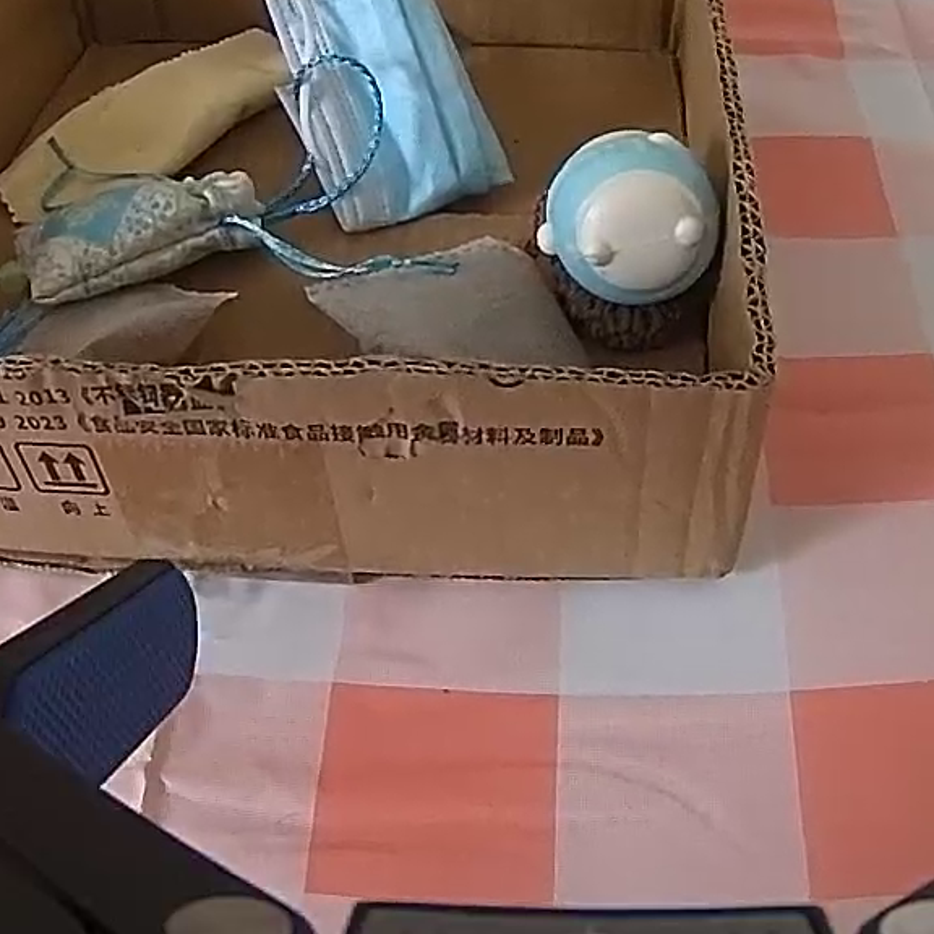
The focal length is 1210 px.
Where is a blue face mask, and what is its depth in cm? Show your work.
Location: (364, 10)
Edge pixels: (298, 128), (457, 55)
Span in pixels = √((457 - 298)² + (128 - 55)²) = 175 px
True span ≈ 5.5 cm
Distance from the camera = focal length · true span / span in pixels = 1210 · 5.5 / 175 = 38.0 cm
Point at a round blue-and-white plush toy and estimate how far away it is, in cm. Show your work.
Location: (633, 208)
Edge pixels: (558, 270), (716, 203)
Span in pixels = √((716 - 558)² + (270 - 203)²) = 172 px
True span ≈ 4.5 cm
Distance from the camera = focal length · true span / span in pixels = 1210 · 4.5 / 172 = 31.7 cm
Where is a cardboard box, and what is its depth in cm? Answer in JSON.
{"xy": [300, 458], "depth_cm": 26.4}
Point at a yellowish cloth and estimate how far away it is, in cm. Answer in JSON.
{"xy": [156, 120], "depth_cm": 39.1}
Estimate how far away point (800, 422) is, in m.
0.345
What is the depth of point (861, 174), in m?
0.429
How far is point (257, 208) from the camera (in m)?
0.358
